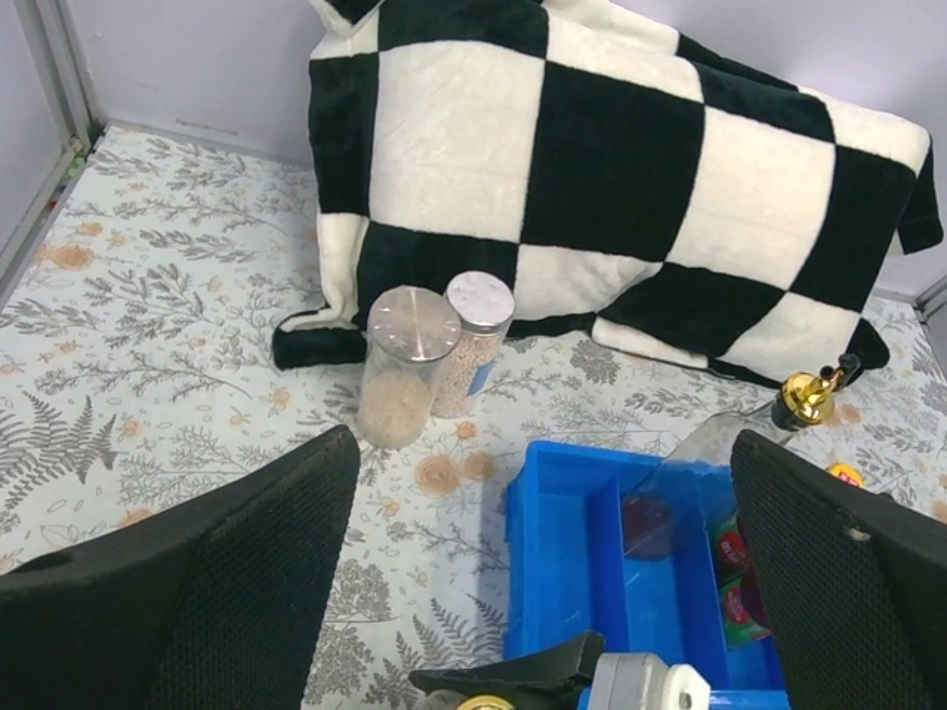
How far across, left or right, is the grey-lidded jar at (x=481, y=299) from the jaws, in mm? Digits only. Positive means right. -59
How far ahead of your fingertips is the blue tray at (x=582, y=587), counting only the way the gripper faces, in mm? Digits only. 126
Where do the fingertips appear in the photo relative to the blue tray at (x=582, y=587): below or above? above
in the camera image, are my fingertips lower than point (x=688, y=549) no
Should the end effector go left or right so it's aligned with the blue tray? right
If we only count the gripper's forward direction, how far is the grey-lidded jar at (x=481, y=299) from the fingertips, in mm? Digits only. 288
